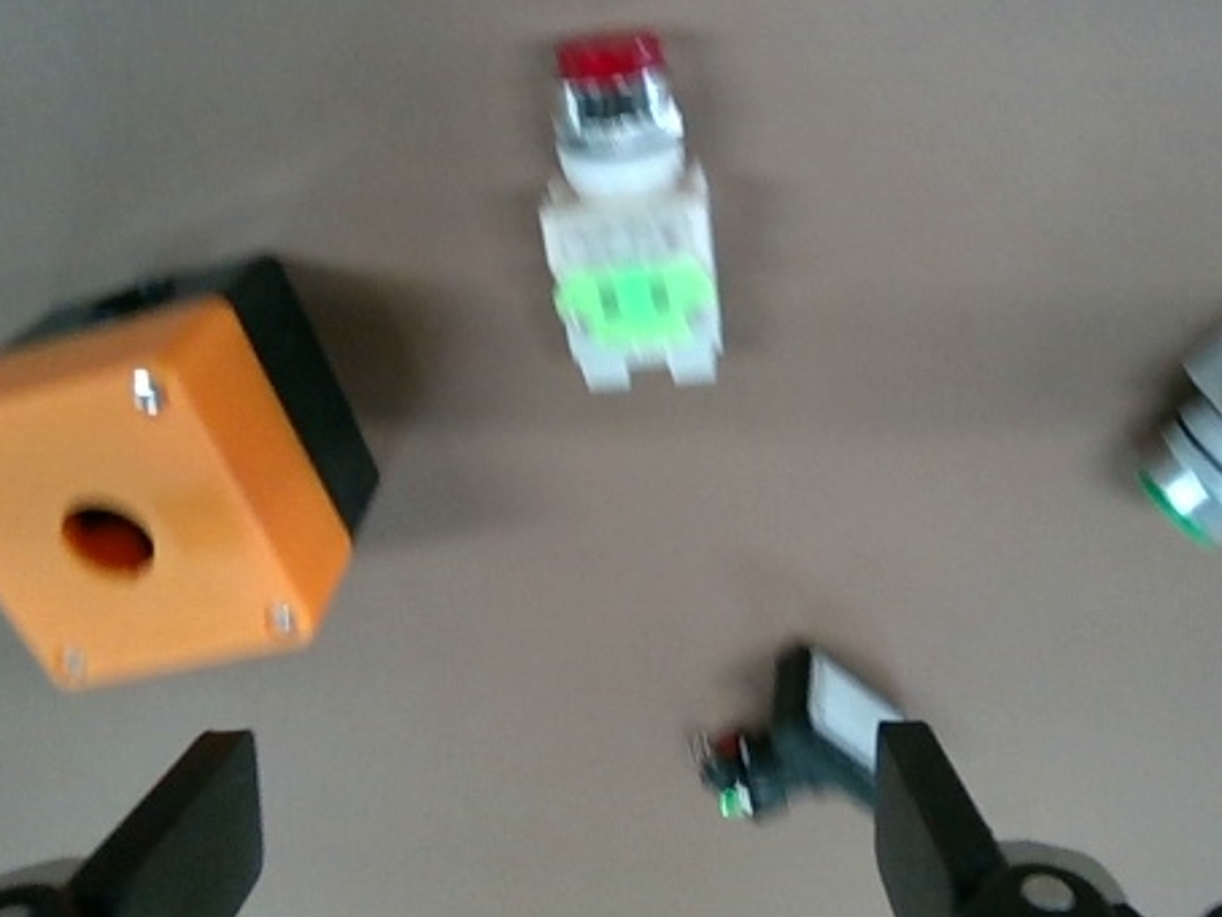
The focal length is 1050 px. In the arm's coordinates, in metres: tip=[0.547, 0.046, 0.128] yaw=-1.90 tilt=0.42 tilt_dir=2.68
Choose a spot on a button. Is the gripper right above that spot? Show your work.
Button: at (632, 235)
Where the gripper would land: (621, 388)
Gap right in the image ≈ 0.005 m
Gap up in the image ≈ 0.044 m
Image right, in the arm's axes = (cos(yaw), sin(yaw)) = (cos(-1.90), sin(-1.90)) = (-0.323, -0.946)
Image up, in the arm's axes = (-sin(yaw), cos(yaw)) = (0.946, -0.323)
Move = gap right × image right + gap up × image up = 0.005 × (-0.323, -0.946) + 0.044 × (0.946, -0.323) = (0.040, -0.019) m
Goal = tip + move = (0.547, 0.046) + (0.040, -0.019) = (0.587, 0.027) m
Distance to move = √(0.040² + (-0.019)²) = 0.044 m
Lined up (within 0.02 m)? 0.044 ≥ 0.02, so no
